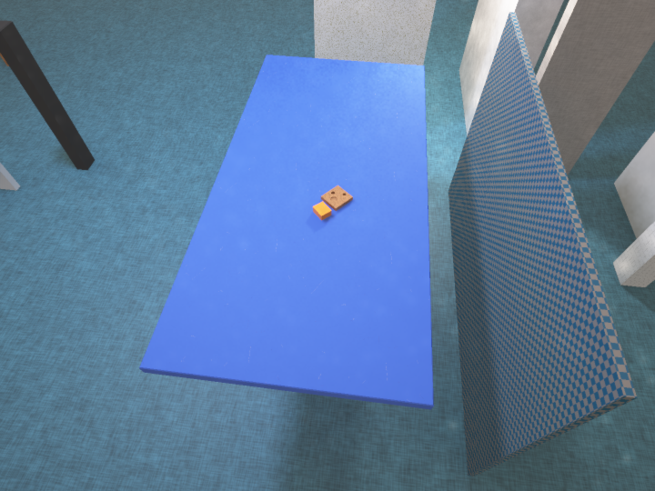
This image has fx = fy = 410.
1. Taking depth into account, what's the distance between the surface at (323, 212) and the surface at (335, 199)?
6.7 cm
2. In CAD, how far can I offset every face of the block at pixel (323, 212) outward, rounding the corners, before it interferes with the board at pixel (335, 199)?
1.3 cm
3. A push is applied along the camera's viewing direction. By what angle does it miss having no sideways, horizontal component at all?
36 deg
